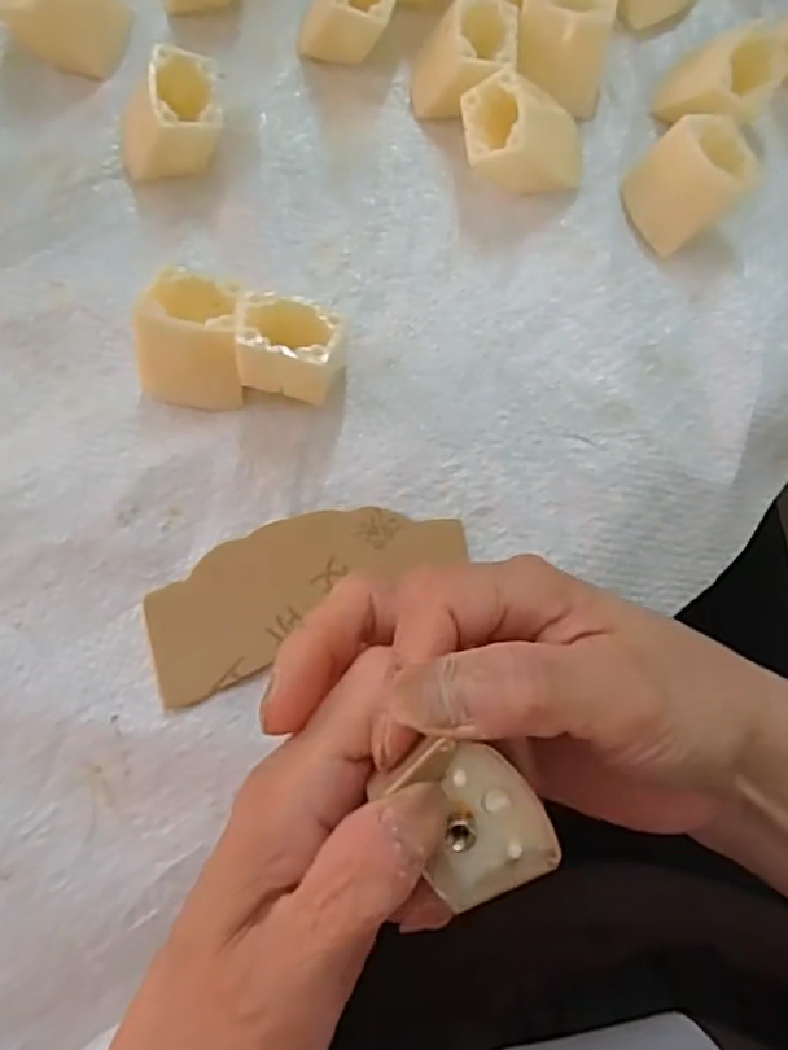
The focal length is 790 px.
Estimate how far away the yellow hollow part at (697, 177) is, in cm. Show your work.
Opposite edges: (636, 232), (741, 128)
Real span ~ 5.8 cm
Span in the image = sqrt((741 - 636)**2 + (232 - 128)**2) = 148 px
Distance from the camera = focal length * real span / span in the image = 790 * 5.8 / 148 = 31.0 cm
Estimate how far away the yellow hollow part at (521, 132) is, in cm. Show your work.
Opposite edges: (514, 70), (514, 195)
Real span ~ 4.9 cm
Span in the image = 195 - 70 = 125 px
Distance from the camera = focal length * real span / span in the image = 790 * 4.9 / 125 = 31.0 cm
